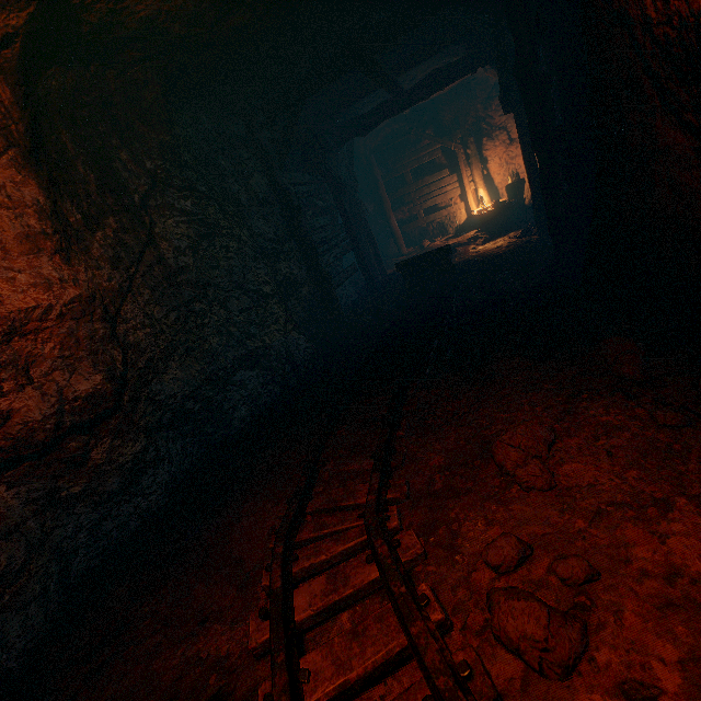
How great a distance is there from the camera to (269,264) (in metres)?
6.61

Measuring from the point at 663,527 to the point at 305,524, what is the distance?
2248mm

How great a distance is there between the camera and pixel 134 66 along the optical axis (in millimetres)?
3982

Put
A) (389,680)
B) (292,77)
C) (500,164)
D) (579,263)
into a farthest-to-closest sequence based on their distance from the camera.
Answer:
(500,164)
(292,77)
(579,263)
(389,680)

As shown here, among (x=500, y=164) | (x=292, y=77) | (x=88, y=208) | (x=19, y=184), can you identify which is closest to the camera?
(x=19, y=184)

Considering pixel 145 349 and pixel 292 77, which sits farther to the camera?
pixel 292 77

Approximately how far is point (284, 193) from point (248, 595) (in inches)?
237

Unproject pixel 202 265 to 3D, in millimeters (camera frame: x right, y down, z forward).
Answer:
(-2124, -1215, 5016)

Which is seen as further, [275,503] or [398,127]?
[398,127]

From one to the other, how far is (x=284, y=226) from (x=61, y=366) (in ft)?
16.3

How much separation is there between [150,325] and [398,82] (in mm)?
6773

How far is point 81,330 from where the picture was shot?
11.1 feet

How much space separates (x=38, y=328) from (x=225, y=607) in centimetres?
279

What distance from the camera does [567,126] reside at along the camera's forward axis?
4684 mm

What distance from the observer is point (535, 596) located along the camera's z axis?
175 centimetres

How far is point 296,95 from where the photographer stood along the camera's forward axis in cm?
589

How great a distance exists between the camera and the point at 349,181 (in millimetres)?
9750

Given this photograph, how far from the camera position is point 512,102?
6824 millimetres

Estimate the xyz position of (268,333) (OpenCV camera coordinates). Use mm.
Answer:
(-1328, -276, 5703)

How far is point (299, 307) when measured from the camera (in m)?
7.10

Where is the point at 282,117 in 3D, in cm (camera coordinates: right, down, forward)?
(-135, -460, 693)

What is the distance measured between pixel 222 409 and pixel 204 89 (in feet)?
14.9

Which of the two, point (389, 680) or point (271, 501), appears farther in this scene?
point (271, 501)
